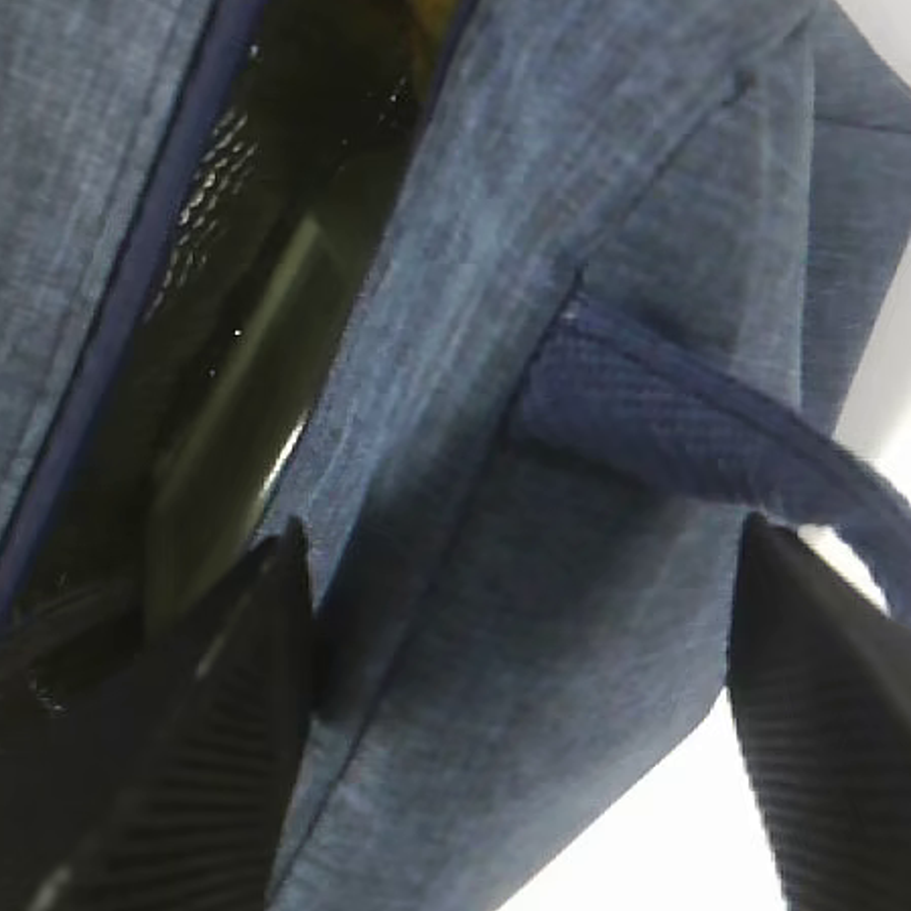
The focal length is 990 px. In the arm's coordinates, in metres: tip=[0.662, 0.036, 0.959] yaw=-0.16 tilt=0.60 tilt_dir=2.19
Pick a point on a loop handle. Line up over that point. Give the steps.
Loop handle: pixel (747, 445)
Spot straight below the gripper: (518, 598)
Error right in the picture ≈ 0.028 m
Error up in the picture ≈ 0.020 m
Picture right, in the arm's axes = (cos(yaw), sin(yaw)) = (cos(-0.16), sin(-0.16)) = (0.987, -0.159)
Picture up, in the arm's axes = (-sin(yaw), cos(yaw)) = (0.159, 0.987)
Move = error right · picture right + error up · picture up = 0.028 · (0.987, -0.159) + 0.020 · (0.159, 0.987) = (0.031, 0.015) m
Goal = tip + move = (0.662, 0.036) + (0.031, 0.015) = (0.693, 0.051) m
Distance to move = √(0.031² + 0.015²) = 0.034 m
Lined up before moving (within 0.02 m)? 0.034 ≥ 0.02, so no
